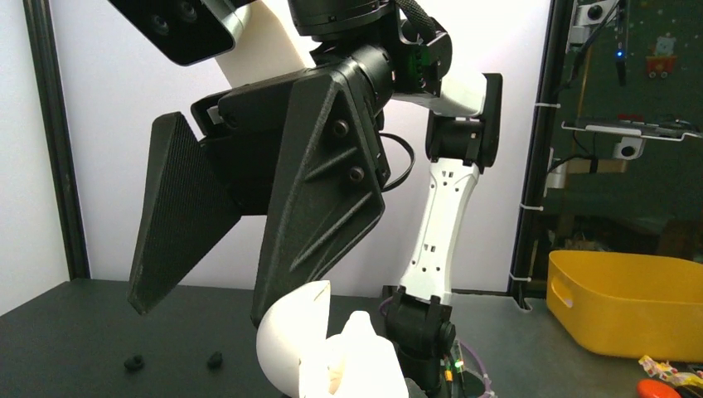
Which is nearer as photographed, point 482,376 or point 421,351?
point 421,351

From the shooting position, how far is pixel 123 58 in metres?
0.743

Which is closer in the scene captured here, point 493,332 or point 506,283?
point 493,332

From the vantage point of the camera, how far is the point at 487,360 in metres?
0.591

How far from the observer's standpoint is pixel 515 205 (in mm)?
773

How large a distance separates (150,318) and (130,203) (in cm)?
29.2

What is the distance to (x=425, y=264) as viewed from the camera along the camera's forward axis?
0.474 metres

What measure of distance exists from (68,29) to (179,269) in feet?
2.785

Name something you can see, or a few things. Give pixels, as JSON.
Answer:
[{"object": "white earbud", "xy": [358, 336]}]

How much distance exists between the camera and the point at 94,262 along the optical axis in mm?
858

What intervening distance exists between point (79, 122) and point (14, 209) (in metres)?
0.216

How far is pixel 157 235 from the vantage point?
6.29 inches

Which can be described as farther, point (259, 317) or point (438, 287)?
point (438, 287)

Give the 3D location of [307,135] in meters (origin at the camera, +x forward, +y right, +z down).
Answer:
(0.129, -0.017, -0.024)

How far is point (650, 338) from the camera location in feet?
1.889

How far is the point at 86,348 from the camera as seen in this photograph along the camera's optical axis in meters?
0.581

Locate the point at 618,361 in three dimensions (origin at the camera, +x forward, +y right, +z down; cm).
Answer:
(59.4, 44.0, 26.5)

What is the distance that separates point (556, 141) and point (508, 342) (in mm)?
401
